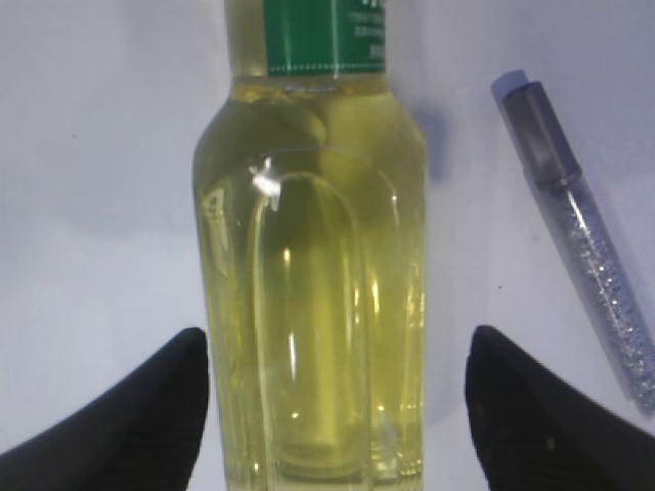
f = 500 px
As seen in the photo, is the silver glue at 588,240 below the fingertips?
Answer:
no
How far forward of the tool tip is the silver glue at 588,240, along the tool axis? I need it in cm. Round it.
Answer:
5 cm
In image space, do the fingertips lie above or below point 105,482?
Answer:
above
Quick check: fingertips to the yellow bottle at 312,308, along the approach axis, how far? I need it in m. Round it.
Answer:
0.01 m
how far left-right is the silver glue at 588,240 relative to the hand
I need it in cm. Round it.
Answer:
8 cm to the right
